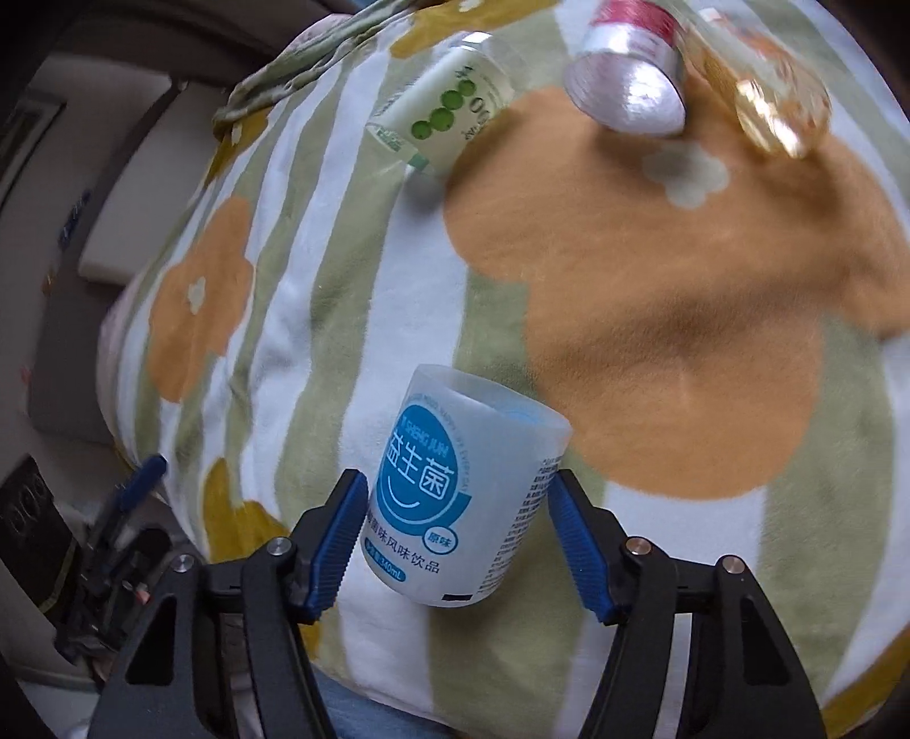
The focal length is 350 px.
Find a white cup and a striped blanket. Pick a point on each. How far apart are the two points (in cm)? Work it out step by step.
White cup: pixel (472, 455), depth ~ 8.5 cm
Striped blanket: pixel (706, 301), depth ~ 11.0 cm
Offset across the image ~ 10.9 cm
Depth offset = 11.0 - 8.5 = 2.5 cm
Distance = sqrt(offset across the image**2 + depth offset**2) = sqrt(10.9**2 + 2.5**2) = 11.2 cm
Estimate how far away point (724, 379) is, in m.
0.104
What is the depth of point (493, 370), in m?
0.158
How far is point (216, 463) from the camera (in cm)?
30.4
